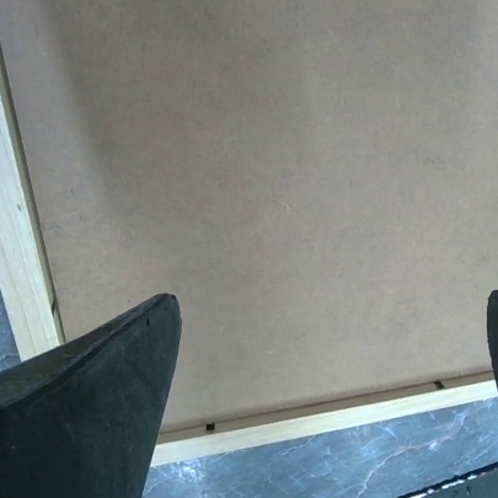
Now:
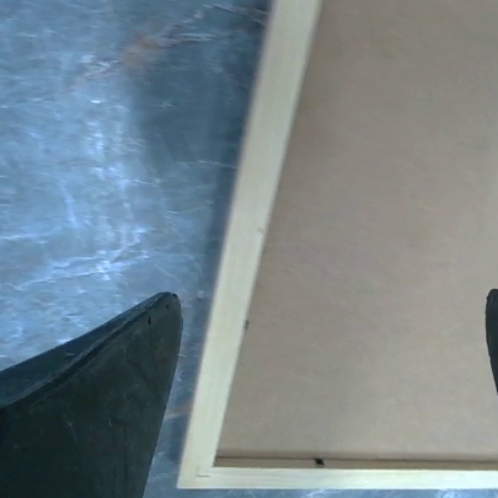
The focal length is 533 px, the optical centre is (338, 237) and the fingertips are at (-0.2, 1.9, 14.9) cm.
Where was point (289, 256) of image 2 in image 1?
[77, 227]
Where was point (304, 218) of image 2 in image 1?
[75, 181]
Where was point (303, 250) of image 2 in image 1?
[90, 217]
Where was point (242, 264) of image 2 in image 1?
[17, 249]
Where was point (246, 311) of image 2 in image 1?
[48, 297]
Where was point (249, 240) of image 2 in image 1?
[12, 221]
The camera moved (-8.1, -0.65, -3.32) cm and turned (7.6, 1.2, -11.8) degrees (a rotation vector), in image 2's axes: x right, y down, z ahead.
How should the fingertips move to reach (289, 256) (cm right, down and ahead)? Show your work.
In image 1: (77, 227)
Lens distortion: small
Without the rotation = (77, 227) rotated by (-7.6, -1.2, 11.8) degrees = (64, 243)
Disparity in x = 64 - 289 = -225 px
Pixels from centre = 64 - 338 = -274 px
Depth = (focal length × move right - pixels from centre × move ahead) / disparity = (533 × (-8.1) - (-274) × (-3.32)) / (-225) = (-4317.3 - 909.68) / (-225) = -5226.98 / (-225) = 23.2 cm
Right of the camera = (x - centre x) × depth / focal length = (289 - 338) × 23.2 / 533 = -2.1 cm
Down from the camera = (y - centre y) × depth / focal length = (256 - 237) × 23.2 / 533 = 0.8 cm
Offset = (right, down, depth) - fingertips = (-2.1, 0.8, 23.2) - (-0.2, 1.9, 14.9) = (-1.9, -1.1, 8.3) cm
If I closed now, would that point be between the fingertips? no
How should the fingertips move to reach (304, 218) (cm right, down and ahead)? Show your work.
In image 1: (75, 181)
Lens distortion: small
Without the rotation = (75, 181) rotated by (-7.6, -1.2, 11.8) degrees = (74, 198)
Disparity in x = 74 - 304 = -230 px
Pixels from centre = 74 - 338 = -264 px
Depth = (focal length × move right - pixels from centre × move ahead) / disparity = (533 × (-8.1) - (-264) × (-3.32)) / (-230) = (-4317.3 - 876.48) / (-230) = -5193.78 / (-230) = 22.6 cm
Right of the camera = (x - centre x) × depth / focal length = (304 - 338) × 22.6 / 533 = -1.4 cm
Down from the camera = (y - centre y) × depth / focal length = (218 - 237) × 22.6 / 533 = -0.8 cm
Offset = (right, down, depth) - fingertips = (-1.4, -0.8, 22.6) - (-0.2, 1.9, 14.9) = (-1.2, -2.7, 7.7) cm
If I closed now, would that point be between the fingertips? no
